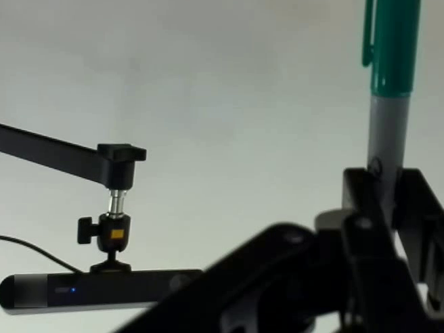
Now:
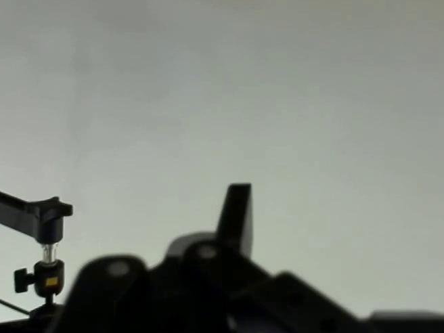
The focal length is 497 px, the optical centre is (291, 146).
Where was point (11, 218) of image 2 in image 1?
[76, 166]
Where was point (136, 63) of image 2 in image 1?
[189, 66]
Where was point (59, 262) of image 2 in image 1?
[125, 215]
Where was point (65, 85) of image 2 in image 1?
[117, 87]
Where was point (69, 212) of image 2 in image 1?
[142, 157]
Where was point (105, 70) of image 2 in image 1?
[158, 73]
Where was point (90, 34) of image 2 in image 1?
[146, 37]
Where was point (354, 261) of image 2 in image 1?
hidden
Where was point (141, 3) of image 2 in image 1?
[198, 7]
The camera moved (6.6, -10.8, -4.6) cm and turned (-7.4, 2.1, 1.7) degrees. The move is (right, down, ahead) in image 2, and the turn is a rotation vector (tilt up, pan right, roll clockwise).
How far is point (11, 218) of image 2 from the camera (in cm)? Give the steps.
Match in image 1: (76, 166)
Lens distortion: small
With the camera's turn undone = (76, 166) rotated by (7.4, -2.1, -1.7) degrees = (53, 108)
Disparity in y = 108 - 218 = -110 px
Pixels from centre = 108 - 146 = -38 px
Depth = (focal length · move down - pixels from centre · move ahead) / disparity = (497 · (-10.8) - (-38) · (-4.6)) / (-110) = (-5367.6 - 174.8) / (-110) = -5542.4 / (-110) = 50.4 cm
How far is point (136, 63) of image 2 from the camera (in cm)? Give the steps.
Match in image 1: (189, 66)
Lens distortion: small
With the camera's turn undone = (189, 66) rotated by (7.4, -2.1, -1.7) degrees = (163, 1)
Disparity in y = 1 - 63 = -62 px
Pixels from centre = 1 - 146 = -145 px
Depth = (focal length · move down - pixels from centre · move ahead) / disparity = (497 · (-10.8) - (-145) · (-4.6)) / (-62) = (-5367.6 - 667) / (-62) = -6034.6 / (-62) = 97.3 cm
